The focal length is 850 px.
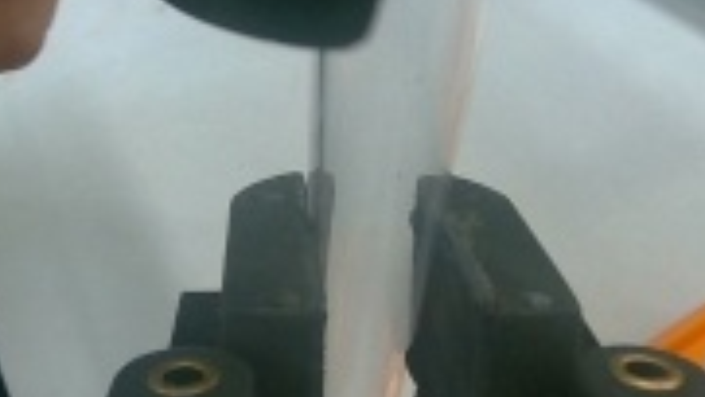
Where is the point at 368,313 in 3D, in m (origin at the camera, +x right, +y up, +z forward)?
(0.002, -0.013, 0.092)

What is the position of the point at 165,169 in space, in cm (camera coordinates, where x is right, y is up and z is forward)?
(-6.2, 0.9, 28.0)

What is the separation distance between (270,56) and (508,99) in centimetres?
8.8

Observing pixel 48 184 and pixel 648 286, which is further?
pixel 48 184

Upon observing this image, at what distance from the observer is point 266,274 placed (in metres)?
0.082

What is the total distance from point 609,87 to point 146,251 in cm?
15.5

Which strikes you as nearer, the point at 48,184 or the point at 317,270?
the point at 317,270

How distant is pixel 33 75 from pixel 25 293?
0.111m

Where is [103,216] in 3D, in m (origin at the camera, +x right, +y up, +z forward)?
(-0.080, -0.006, 0.269)

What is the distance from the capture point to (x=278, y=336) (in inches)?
3.03

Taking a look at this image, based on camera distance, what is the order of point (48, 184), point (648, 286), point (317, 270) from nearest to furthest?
1. point (317, 270)
2. point (648, 286)
3. point (48, 184)

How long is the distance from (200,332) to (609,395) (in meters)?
0.041

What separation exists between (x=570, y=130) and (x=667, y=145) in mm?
28

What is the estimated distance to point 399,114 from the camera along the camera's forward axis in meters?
0.072

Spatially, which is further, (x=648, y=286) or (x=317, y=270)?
(x=648, y=286)

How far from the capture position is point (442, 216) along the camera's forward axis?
87 mm

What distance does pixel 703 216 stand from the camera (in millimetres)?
237

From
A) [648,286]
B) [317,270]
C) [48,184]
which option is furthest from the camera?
[48,184]

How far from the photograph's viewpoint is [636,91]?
0.274m

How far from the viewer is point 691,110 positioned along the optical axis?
266 millimetres

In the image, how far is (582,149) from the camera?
26.1 centimetres

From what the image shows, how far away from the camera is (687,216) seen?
237 mm

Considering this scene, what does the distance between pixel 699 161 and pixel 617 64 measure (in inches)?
1.94
